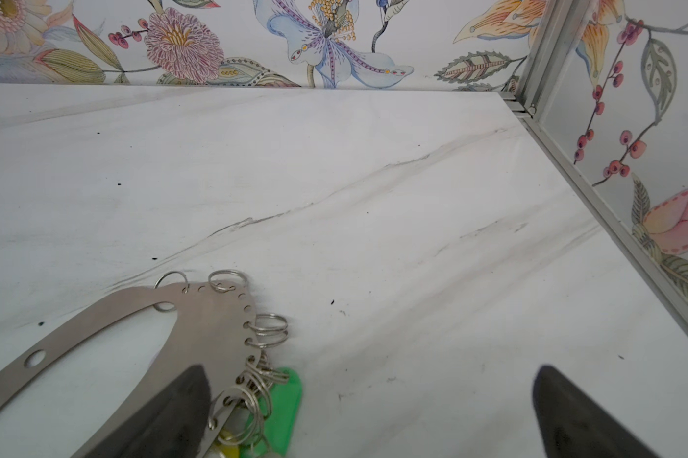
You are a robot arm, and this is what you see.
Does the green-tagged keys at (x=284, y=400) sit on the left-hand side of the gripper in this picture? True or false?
True
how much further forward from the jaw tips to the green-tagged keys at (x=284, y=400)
Around 4.4 centimetres forward.
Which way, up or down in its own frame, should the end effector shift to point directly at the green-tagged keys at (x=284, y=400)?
The gripper should go down.
